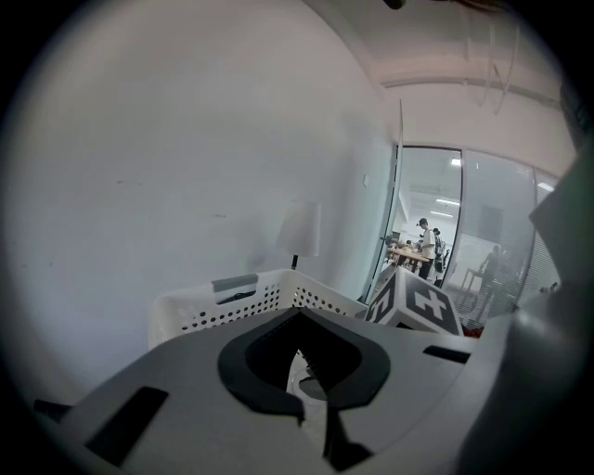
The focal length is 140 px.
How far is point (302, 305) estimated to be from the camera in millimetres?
275

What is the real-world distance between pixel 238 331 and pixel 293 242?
38.9cm

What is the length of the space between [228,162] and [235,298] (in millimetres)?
372

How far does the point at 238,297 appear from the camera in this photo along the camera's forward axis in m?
0.227

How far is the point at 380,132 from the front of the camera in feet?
3.674

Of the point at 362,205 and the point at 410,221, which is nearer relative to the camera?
the point at 362,205

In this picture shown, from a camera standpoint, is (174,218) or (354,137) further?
(354,137)

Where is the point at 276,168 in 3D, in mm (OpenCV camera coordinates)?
(-79, -255, 480)

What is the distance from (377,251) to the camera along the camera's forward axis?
5.703 ft

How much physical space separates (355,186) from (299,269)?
707mm

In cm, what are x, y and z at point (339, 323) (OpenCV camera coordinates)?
(2.6, 5.5, 7.9)

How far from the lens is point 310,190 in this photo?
0.630 meters

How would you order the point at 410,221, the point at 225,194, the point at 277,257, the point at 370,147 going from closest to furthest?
the point at 225,194, the point at 277,257, the point at 370,147, the point at 410,221

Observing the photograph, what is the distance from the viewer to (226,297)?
0.691 ft

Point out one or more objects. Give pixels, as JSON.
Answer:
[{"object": "glass partition", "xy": [484, 213]}]

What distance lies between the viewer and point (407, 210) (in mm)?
2651

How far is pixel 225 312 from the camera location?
20.1 cm

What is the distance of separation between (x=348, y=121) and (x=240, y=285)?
1.048 metres
